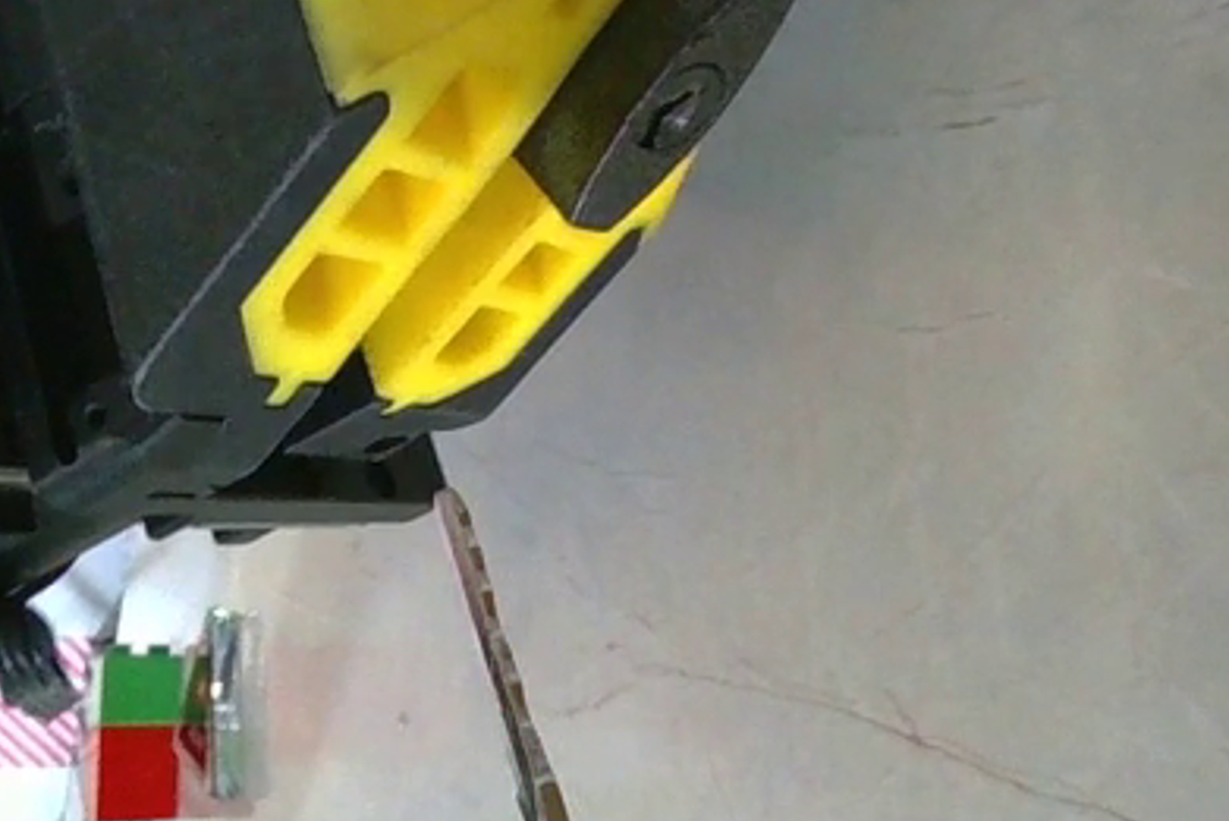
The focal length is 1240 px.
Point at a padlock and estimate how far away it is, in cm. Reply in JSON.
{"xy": [664, 51], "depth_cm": 11.8}
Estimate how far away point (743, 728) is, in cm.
19.1
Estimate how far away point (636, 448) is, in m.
0.23
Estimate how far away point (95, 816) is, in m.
0.49
